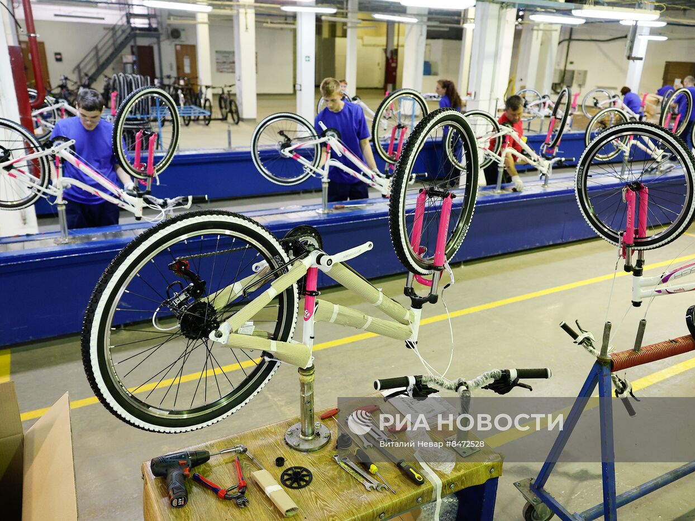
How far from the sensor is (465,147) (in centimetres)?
230

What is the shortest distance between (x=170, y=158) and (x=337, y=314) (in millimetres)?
3270

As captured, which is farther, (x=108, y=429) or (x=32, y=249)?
(x=32, y=249)

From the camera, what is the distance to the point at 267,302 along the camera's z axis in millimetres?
1731

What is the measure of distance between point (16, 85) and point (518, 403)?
474 cm

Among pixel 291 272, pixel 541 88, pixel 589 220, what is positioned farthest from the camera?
pixel 541 88

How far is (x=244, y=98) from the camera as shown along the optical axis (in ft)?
44.0

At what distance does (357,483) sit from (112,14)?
19.2 meters

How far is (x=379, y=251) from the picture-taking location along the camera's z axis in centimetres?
506

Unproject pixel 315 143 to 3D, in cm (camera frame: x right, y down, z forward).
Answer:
(-29, -107, 494)

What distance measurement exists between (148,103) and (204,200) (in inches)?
326

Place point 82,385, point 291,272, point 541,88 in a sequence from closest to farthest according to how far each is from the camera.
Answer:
point 291,272 → point 82,385 → point 541,88

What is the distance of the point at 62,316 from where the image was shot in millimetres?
3804

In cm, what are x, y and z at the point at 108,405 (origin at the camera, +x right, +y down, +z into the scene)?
(-70, 42, 156)

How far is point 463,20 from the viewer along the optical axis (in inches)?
432

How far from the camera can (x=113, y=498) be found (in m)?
2.52

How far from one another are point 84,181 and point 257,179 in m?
3.33

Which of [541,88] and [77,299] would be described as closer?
[77,299]

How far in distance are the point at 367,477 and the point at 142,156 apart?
17.5 feet

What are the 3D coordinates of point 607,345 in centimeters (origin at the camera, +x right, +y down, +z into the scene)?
(98, 32, 206)

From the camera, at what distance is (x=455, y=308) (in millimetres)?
4647

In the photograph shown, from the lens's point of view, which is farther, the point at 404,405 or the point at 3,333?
the point at 3,333

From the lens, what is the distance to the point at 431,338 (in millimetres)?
4095
